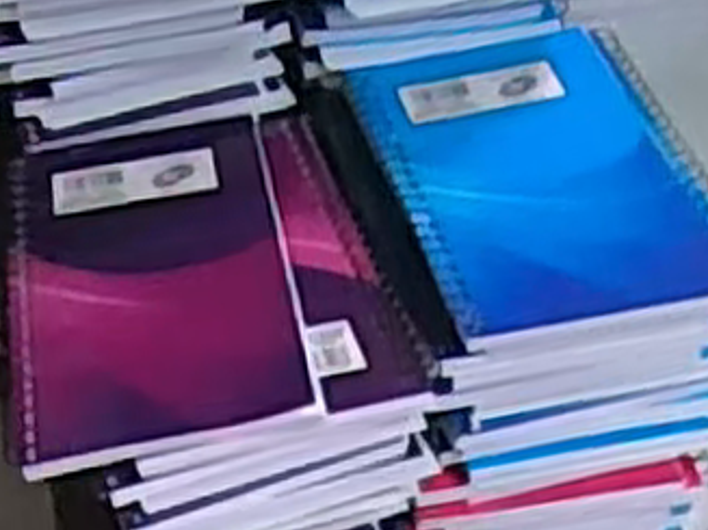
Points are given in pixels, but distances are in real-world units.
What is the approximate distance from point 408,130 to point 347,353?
96 mm

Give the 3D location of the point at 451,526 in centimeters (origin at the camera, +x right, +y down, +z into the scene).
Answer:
(2.9, 7.9, 47.8)

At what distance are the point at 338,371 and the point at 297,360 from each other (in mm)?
14

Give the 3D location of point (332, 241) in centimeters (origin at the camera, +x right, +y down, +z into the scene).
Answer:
(-0.7, -0.7, 46.3)

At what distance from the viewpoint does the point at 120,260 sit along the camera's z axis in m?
0.454

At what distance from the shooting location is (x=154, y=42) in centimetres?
49.5

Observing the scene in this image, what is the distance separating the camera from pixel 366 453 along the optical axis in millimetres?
426

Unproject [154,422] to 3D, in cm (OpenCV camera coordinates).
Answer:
(-5.2, 4.1, 40.4)

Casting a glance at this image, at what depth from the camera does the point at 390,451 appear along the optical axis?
0.431m

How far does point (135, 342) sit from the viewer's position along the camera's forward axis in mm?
427

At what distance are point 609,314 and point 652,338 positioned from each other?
1.8 centimetres

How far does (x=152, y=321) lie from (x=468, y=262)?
90 mm

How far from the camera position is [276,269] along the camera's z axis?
44.5 centimetres

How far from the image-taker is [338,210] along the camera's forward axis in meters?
0.478

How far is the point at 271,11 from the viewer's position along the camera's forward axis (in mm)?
508

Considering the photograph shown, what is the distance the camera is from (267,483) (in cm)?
41.7

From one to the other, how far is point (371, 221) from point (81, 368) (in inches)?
4.17

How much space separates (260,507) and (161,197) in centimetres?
10.6
